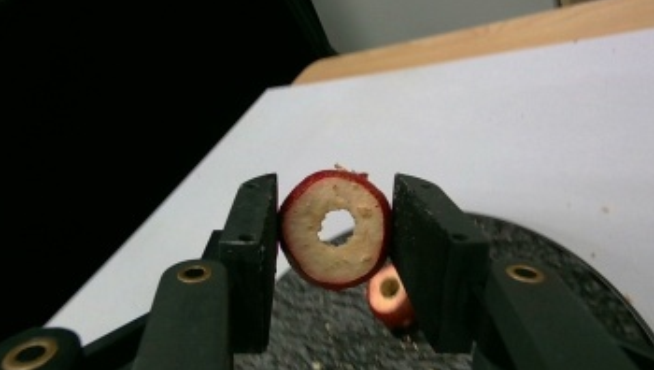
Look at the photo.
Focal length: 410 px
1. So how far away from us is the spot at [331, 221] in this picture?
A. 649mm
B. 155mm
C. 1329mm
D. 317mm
D
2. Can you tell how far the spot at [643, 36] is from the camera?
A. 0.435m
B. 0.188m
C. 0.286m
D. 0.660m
C
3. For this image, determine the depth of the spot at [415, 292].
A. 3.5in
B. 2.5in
A
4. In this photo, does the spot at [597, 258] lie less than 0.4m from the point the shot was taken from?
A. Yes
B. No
A
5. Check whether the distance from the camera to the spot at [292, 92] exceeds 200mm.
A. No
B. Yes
B
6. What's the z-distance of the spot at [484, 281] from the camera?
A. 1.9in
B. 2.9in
B
